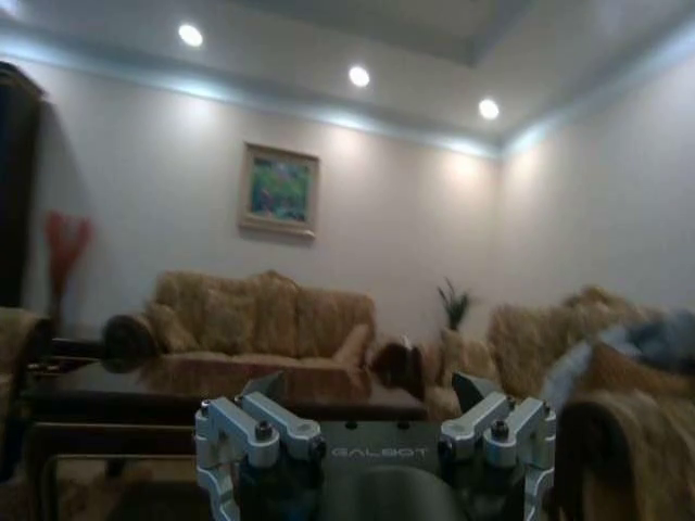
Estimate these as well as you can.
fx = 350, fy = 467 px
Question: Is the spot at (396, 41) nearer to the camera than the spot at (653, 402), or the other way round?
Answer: The spot at (653, 402)

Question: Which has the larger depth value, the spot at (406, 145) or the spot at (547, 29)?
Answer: The spot at (406, 145)

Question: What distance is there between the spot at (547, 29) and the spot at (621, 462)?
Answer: 247cm

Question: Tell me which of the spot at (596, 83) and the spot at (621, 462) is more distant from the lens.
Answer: The spot at (596, 83)

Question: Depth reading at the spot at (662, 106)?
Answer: 246cm

